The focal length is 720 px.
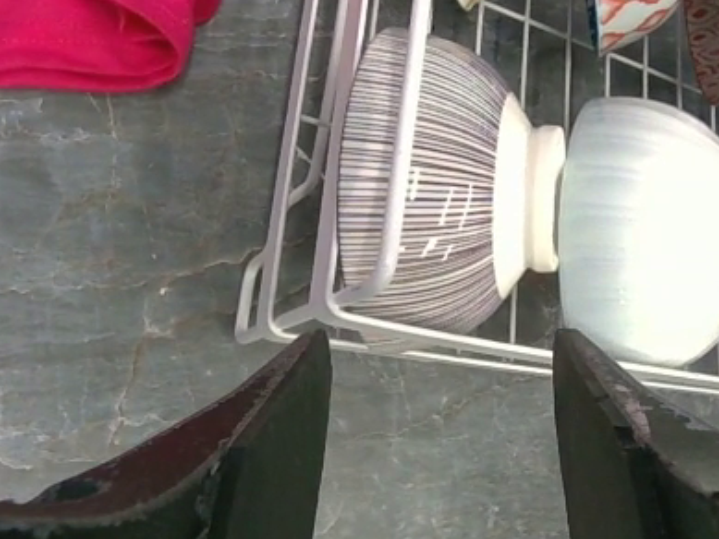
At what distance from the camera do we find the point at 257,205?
319 mm

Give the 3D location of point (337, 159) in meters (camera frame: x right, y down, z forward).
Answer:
(-0.006, -0.032, 0.209)

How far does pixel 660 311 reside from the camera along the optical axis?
241 mm

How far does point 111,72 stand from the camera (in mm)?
291

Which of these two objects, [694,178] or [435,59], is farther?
[694,178]

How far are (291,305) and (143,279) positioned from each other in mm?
60

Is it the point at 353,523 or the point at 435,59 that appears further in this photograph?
the point at 353,523

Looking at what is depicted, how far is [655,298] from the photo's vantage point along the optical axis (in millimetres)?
239

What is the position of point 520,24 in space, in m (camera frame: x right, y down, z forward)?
(0.090, -0.137, 0.392)

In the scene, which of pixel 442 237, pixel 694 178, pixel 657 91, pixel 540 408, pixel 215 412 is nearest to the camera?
pixel 215 412

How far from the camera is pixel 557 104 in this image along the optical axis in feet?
1.30

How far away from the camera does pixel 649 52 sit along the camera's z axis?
434 millimetres

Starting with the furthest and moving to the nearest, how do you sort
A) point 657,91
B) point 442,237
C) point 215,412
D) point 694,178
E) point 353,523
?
point 657,91 → point 353,523 → point 694,178 → point 442,237 → point 215,412

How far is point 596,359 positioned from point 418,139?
10.0 cm

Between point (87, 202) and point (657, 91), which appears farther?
point (657, 91)

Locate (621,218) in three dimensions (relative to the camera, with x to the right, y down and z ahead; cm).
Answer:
(8.9, -1.7, 23.7)

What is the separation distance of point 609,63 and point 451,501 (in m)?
0.26

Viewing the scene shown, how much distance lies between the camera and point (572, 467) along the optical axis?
12.0cm

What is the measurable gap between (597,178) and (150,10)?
18.0 centimetres

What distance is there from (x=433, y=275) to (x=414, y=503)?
150 millimetres

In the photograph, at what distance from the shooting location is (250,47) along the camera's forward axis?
0.33 m

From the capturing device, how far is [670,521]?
68 millimetres

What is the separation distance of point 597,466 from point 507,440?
10.03 inches
